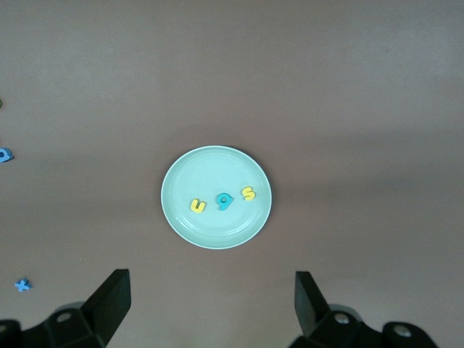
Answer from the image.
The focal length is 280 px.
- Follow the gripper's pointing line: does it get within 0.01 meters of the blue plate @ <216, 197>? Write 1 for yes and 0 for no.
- 0
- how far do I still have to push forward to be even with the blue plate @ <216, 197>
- 36.3 centimeters
